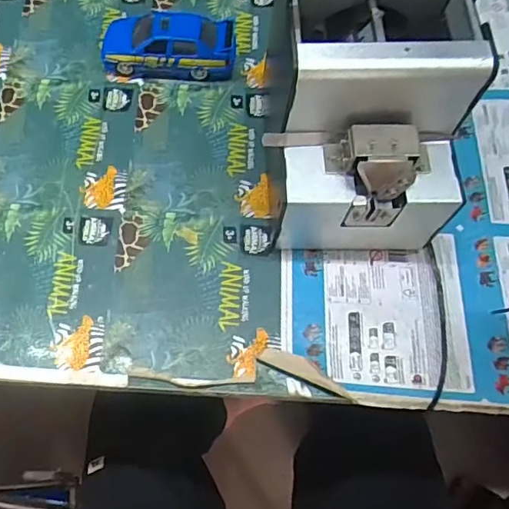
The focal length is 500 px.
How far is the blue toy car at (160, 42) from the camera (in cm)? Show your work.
Opposite edges: (101, 43), (236, 50)
Real size ≈ 13.0 cm
Apparent size = √((236 - 101)² + (50 - 43)²) = 135 px
Depth = focal length × real size / apparent size = 500 × 13.0 / 135 = 48.1 cm
